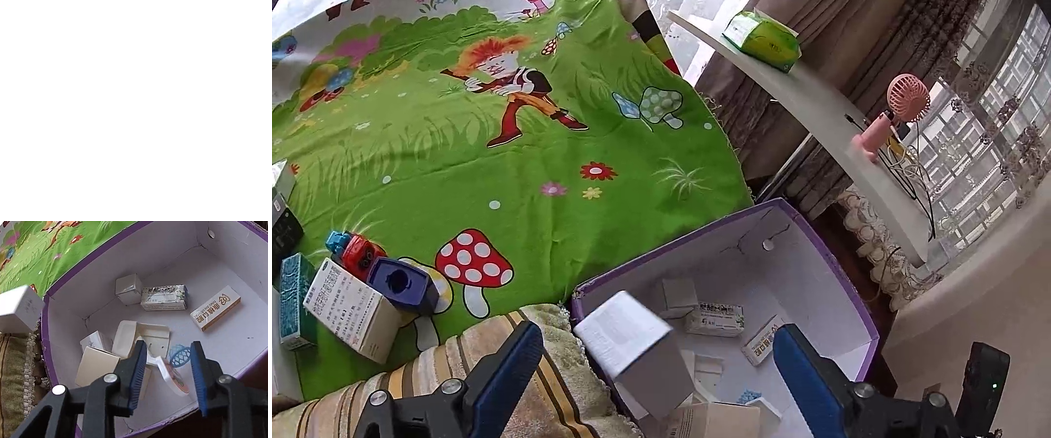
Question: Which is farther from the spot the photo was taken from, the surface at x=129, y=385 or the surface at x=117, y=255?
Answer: surface at x=117, y=255

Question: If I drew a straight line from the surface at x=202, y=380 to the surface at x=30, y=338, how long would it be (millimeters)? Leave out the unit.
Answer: 228

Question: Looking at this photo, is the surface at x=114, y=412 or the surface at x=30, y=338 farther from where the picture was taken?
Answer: surface at x=30, y=338

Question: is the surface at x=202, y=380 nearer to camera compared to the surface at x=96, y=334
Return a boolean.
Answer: true

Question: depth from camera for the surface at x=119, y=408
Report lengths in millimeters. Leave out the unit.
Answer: 72

